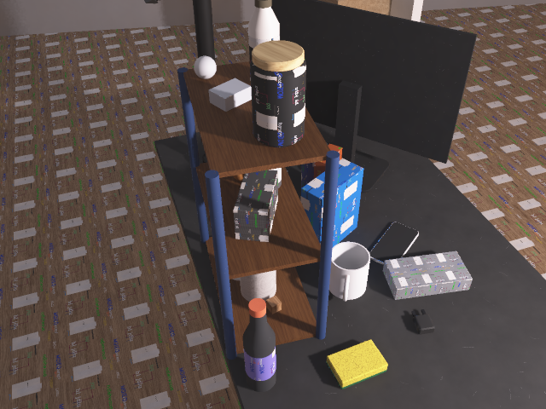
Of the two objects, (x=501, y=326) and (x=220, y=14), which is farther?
(x=220, y=14)

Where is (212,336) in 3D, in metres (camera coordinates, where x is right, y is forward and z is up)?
(-0.233, 2.104, -0.507)

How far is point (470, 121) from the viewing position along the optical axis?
10.590 ft

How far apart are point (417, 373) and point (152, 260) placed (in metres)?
1.549

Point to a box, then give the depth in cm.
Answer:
(230, 95), 95.9 cm

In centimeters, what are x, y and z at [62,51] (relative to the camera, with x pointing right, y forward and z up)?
(-153.4, 401.8, 111.7)

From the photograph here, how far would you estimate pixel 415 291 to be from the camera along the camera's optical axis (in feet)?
4.061

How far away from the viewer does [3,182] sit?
9.347 feet

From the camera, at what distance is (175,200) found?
1.522 meters

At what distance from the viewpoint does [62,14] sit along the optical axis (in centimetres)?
418.5

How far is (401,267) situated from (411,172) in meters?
0.423

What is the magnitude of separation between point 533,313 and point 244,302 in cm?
63.9

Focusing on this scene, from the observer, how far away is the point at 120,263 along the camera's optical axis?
2.402 meters

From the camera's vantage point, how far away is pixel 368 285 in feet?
4.203

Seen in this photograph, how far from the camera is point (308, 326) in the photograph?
1.182 meters

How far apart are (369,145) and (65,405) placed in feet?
4.450

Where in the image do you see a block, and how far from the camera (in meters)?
(274, 304), 1.198 meters

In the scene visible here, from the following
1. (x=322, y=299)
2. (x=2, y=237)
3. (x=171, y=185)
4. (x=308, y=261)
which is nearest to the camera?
(x=308, y=261)

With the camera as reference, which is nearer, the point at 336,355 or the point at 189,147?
the point at 336,355
